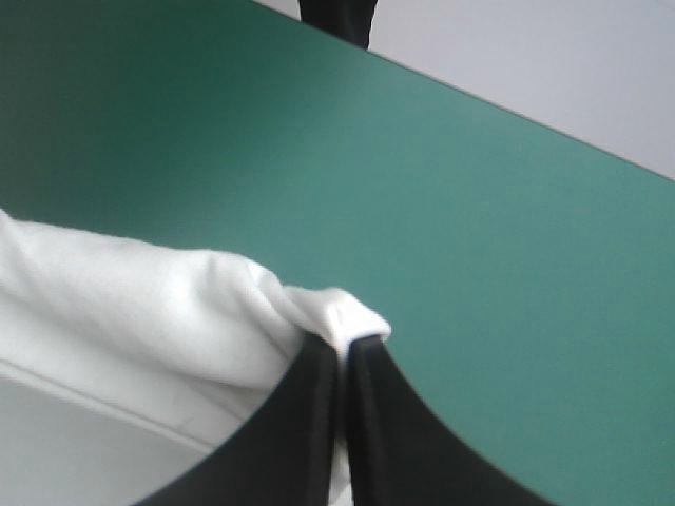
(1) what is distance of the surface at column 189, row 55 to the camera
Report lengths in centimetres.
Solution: 45.9 centimetres.
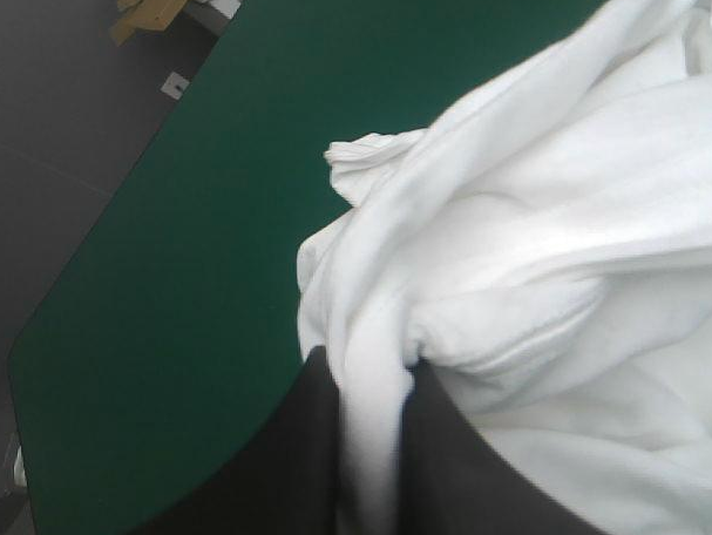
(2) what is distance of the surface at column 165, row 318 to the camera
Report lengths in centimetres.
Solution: 53.8 centimetres.
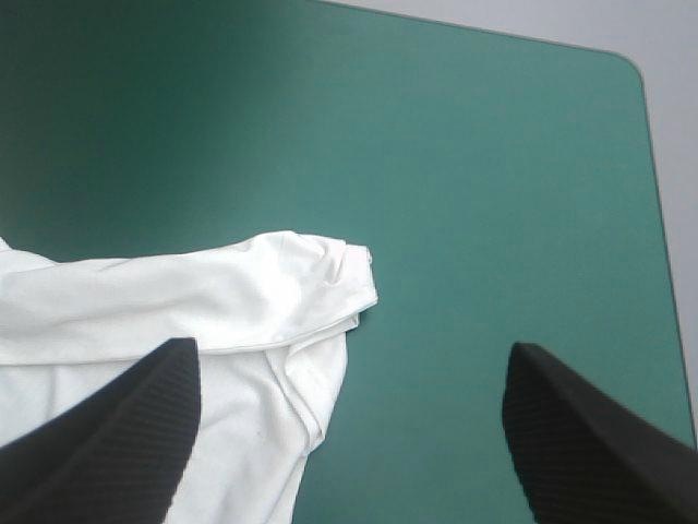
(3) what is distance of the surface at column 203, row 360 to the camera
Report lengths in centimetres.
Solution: 37.4 centimetres.
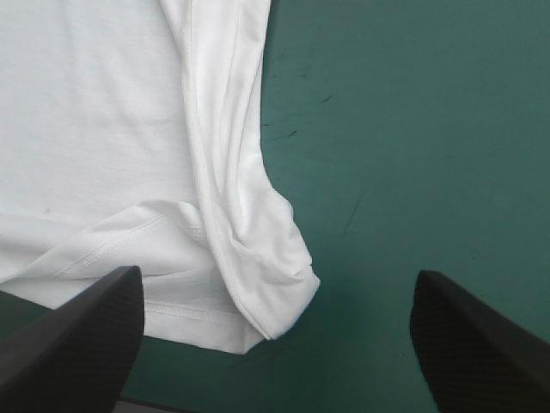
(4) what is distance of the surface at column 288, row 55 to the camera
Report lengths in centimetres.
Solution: 28.6 centimetres.
